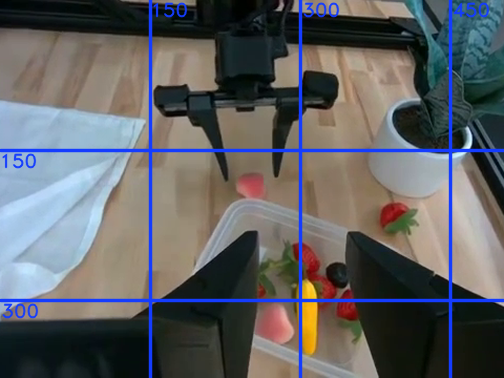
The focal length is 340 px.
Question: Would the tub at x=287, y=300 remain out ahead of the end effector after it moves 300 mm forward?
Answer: no

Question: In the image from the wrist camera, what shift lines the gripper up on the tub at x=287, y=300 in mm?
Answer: Move 3 mm to the left and 154 mm down.

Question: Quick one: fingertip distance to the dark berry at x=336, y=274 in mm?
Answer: About 227 mm from the dark berry at x=336, y=274.

